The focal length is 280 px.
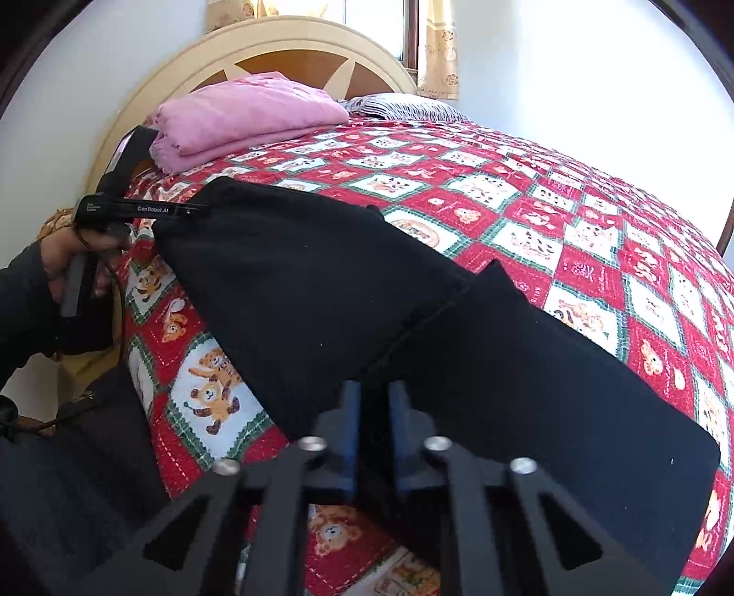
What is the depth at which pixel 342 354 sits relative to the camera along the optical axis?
0.496 ft

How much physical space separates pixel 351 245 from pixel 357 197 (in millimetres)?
129

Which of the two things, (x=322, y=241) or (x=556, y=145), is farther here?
(x=556, y=145)

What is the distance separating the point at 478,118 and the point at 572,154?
2.698ft

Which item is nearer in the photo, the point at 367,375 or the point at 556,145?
the point at 367,375

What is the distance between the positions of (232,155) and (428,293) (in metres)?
0.648

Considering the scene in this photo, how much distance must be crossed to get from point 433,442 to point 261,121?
0.774m

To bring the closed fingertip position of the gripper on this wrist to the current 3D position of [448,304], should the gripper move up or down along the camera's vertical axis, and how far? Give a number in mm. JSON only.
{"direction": "up", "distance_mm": 43}

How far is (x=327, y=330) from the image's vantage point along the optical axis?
162 millimetres

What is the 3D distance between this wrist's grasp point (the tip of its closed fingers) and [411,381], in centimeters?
2.0

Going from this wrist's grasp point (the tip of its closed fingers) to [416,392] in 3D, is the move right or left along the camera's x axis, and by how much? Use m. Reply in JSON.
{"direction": "right", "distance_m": 0.021}

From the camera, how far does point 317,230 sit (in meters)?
0.226

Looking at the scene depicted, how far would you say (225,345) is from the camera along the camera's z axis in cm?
16.5

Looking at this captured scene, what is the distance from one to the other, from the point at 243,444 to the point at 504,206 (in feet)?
1.248

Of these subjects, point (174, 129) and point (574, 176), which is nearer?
point (174, 129)

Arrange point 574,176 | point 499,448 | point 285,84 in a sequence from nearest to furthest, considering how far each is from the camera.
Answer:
point 499,448 < point 574,176 < point 285,84

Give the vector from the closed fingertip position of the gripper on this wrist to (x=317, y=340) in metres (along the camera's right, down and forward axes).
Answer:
(-0.031, -0.022, 0.029)

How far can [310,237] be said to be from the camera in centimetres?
22.0

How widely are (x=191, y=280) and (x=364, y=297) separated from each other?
0.150 metres

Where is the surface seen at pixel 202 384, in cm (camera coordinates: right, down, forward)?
(-10.6, 4.4, 15.2)

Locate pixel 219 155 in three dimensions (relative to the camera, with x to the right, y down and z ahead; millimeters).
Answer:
(-373, -395, 541)

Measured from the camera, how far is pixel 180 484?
10.9 cm

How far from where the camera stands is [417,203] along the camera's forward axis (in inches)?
11.68

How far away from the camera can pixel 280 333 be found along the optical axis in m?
0.163

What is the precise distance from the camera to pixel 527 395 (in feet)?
0.402

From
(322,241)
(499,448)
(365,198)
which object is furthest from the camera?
(365,198)

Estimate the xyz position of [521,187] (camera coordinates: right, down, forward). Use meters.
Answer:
(0.261, -0.221, 0.398)
